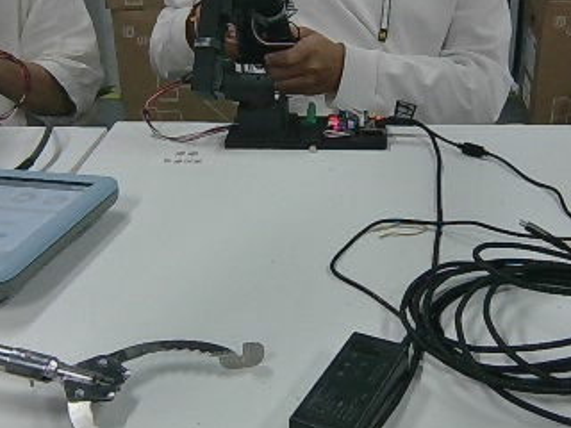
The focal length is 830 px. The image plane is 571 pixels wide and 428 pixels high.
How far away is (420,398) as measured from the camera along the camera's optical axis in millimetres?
591

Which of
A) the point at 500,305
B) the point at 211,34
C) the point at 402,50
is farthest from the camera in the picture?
the point at 402,50

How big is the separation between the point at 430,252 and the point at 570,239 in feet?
0.450

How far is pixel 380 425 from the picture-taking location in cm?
55.6

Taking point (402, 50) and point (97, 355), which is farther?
point (402, 50)

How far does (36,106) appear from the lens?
1.361 m

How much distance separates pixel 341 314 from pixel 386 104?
0.611 m

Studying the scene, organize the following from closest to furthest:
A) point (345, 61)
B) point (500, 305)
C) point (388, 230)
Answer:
point (500, 305) < point (388, 230) < point (345, 61)

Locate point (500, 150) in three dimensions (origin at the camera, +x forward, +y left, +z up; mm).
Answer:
(984, -258, 76)

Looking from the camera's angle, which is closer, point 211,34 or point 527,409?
point 527,409

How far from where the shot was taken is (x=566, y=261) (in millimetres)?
748

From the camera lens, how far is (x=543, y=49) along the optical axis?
2.836 meters

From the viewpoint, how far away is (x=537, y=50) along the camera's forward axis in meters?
2.866

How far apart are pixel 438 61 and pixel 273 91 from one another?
1.210 feet

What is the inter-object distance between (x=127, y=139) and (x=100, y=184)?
0.692 ft

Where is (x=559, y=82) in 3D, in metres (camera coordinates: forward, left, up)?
(2.873, -0.964, 0.462)

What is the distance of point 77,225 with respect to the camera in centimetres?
79.5

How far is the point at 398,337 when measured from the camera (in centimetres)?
66.0

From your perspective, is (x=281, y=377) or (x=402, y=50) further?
(x=402, y=50)

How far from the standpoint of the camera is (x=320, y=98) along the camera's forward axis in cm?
121.9

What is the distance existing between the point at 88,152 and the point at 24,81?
1.167 ft

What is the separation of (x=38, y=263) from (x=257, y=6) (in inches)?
18.31

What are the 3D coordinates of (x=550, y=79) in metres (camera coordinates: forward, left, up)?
(2.880, -0.935, 0.476)
